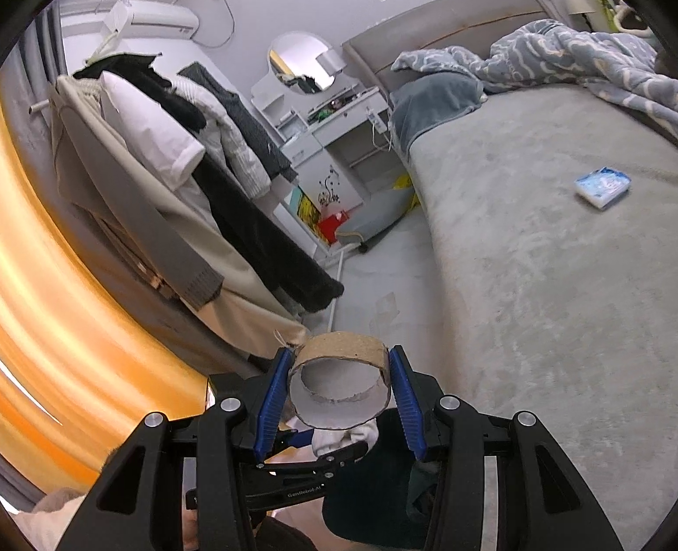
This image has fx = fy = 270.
### Q: distance between the point at <254, 305> and the point at <441, 109> in millimeters? Just the number.
913

### What's the depth of the point at <441, 109> in this frame in millimeters? Just the number.
798

### The point at <254, 305> vs the point at <343, 325>, which is nearer the lens?
point at <254, 305>

### Tell me the distance between the point at <115, 313> and the point at <295, 510>. [millimeters] Just the number.
603

### From this vantage point, how far off is the point at <213, 357> in millimeters? Just the number.
665

### distance camera the point at <115, 313>
[millimeters] Just the number.
489

